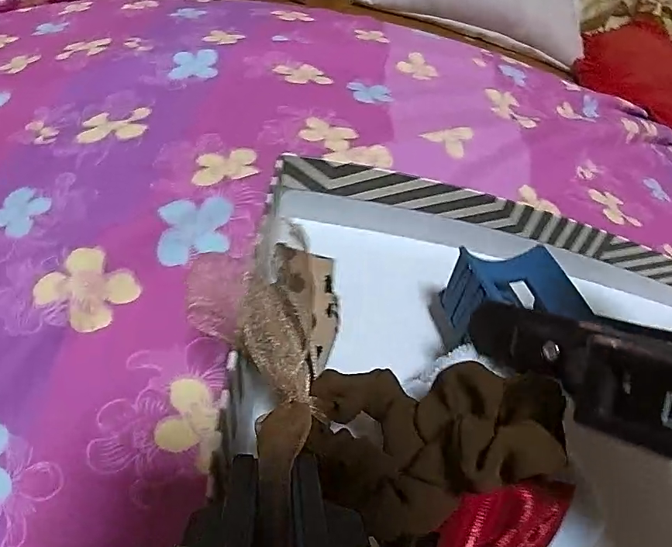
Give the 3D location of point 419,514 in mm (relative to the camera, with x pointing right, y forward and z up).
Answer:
(23, 109, -60)

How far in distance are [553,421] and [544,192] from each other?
23.2cm

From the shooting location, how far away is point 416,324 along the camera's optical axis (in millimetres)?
201

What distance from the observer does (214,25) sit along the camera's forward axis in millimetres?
411

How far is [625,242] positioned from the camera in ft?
0.757

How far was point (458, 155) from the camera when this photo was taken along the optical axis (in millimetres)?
290

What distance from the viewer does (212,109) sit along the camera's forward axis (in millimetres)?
296

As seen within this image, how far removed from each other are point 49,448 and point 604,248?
277 millimetres

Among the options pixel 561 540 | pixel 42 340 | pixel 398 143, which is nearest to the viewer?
pixel 561 540

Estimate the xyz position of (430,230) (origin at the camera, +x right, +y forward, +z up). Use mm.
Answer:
(46, 231, 21)

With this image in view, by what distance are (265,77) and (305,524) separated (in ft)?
1.083

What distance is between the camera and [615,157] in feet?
1.288

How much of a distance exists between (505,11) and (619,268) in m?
0.601

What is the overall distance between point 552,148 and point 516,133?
0.035m

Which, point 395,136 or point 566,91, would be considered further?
point 566,91

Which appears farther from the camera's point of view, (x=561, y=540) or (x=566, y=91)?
(x=566, y=91)

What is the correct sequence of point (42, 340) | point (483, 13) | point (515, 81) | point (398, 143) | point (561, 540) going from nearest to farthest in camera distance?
point (561, 540)
point (42, 340)
point (398, 143)
point (515, 81)
point (483, 13)

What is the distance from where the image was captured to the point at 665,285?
0.817 feet

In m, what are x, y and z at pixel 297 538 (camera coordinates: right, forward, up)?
(-0.006, 0.079, -0.049)

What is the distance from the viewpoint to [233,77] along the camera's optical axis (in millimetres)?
332

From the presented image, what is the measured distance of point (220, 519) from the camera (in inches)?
3.16

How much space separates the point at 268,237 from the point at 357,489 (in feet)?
0.304
